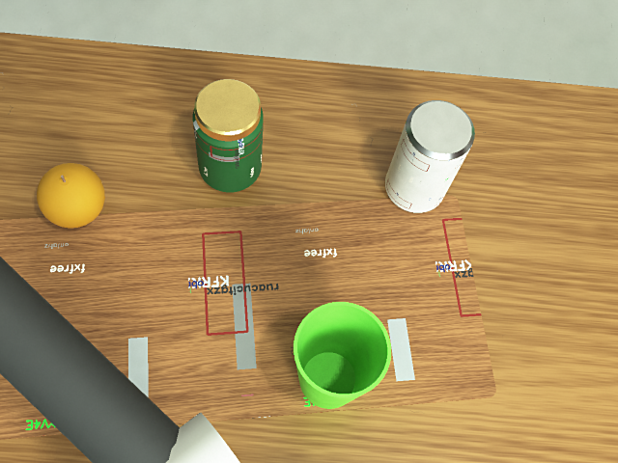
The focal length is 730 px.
**Question:** How much distance separates the camera from the jar @ 228,135 (centimeters)? Reply in plain English.
**Answer:** The camera sees the jar @ 228,135 at a depth of 67.7 cm.

**Question:** does the camera sit more than 40 cm from the cup @ 340,353
**Answer:** Yep.

**Question:** Is point 260,115 further away from the camera than point 424,95?
**Answer:** Nope.

